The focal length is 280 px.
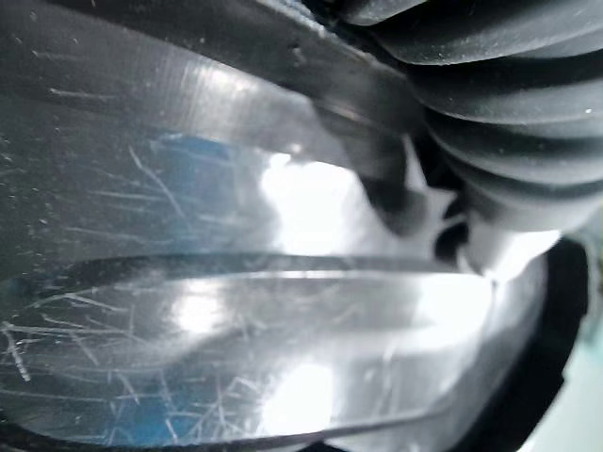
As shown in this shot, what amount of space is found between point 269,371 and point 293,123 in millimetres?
69

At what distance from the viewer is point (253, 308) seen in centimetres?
8.1

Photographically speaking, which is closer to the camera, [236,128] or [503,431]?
[236,128]

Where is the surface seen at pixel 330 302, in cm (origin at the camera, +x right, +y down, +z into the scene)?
(0.7, 2.2, 9.2)

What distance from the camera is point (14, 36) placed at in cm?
4.8

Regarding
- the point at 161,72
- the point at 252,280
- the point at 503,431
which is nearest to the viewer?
the point at 161,72

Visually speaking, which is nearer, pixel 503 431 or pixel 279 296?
pixel 279 296

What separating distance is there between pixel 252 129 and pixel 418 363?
10.3 centimetres

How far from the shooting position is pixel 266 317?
0.271ft

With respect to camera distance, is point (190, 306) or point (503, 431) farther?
point (503, 431)

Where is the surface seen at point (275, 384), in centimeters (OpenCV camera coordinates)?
(-0.9, 4.3, 8.2)

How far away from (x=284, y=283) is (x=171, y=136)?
4.9 centimetres

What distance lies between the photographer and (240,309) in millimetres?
79

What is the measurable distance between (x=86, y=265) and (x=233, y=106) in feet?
0.158

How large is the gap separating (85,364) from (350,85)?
8.9 cm

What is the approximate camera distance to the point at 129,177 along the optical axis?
64mm

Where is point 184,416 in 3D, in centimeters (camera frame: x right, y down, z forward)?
(-3.0, 4.4, 7.0)

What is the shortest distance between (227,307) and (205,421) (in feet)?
0.092

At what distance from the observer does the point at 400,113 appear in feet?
0.270

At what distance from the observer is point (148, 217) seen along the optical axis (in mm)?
67

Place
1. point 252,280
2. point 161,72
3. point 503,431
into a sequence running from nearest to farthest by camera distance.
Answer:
point 161,72, point 252,280, point 503,431

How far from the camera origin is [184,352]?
0.233 feet

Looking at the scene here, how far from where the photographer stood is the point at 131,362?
65mm
